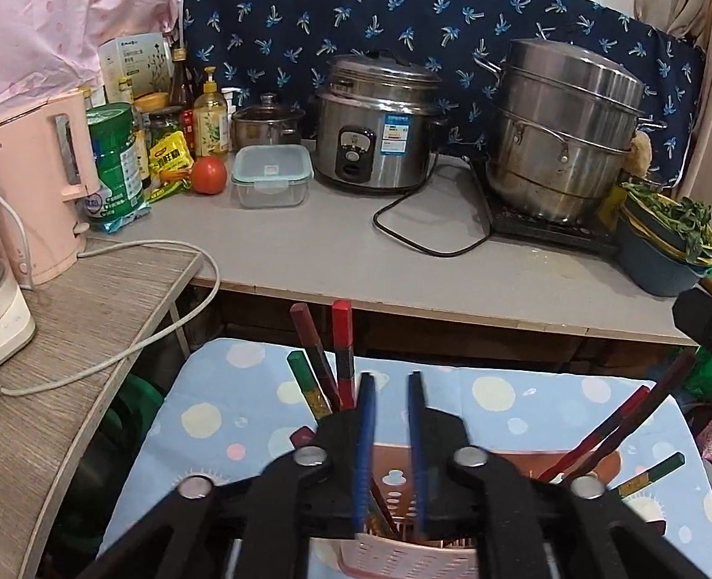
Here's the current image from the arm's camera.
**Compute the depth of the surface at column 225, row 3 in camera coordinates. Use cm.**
Approximately 74.2 cm.

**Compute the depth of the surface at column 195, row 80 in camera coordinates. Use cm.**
Approximately 88.3 cm.

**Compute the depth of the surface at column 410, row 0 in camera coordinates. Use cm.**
Approximately 69.6 cm.

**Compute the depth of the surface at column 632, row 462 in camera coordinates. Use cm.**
Approximately 32.2 cm.

